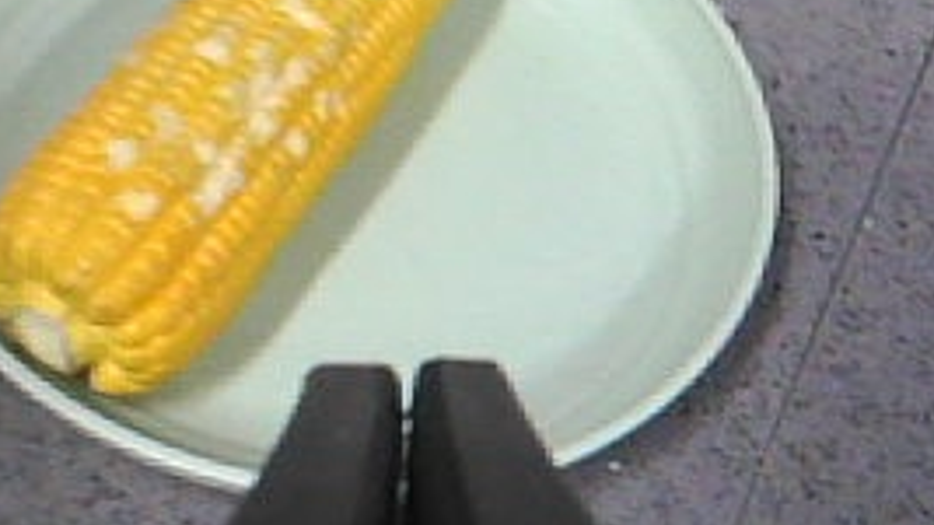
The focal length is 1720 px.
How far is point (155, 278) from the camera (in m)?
0.324
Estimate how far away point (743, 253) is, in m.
0.372
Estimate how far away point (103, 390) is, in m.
0.333
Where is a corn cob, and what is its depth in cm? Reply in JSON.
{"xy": [145, 218], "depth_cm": 32.6}
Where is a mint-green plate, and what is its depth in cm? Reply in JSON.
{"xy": [557, 208], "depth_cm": 39.9}
